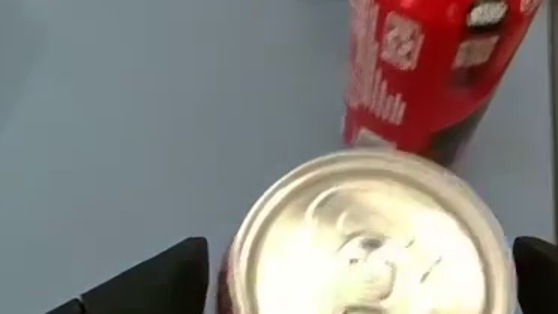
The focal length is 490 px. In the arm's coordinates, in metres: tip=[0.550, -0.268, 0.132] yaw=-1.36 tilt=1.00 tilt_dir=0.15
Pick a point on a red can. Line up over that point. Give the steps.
Red can: pixel (360, 293)
Going straight down, the gripper lands at: (361, 259)
Offset right in the picture ≈ -0.003 m
Offset up in the picture ≈ -0.014 m
Picture right, in the arm's axes = (cos(yaw), sin(yaw)) = (cos(-1.36), sin(-1.36)) = (0.209, -0.978)
Picture up, in the arm's axes = (-sin(yaw), cos(yaw)) = (0.978, 0.209)
Move = offset right * picture right + offset up * picture up = -0.003 * (0.209, -0.978) + (-0.014) * (0.978, 0.209) = (-0.014, 0.000) m
New position = tip + move = (0.550, -0.268) + (-0.014, 0.000) = (0.536, -0.268) m
Length of the move = sqrt((-0.014)^2 + 0.000^2) = 0.014 m
Already lined up (within 0.02 m)? 0.014 < 0.02, so yes
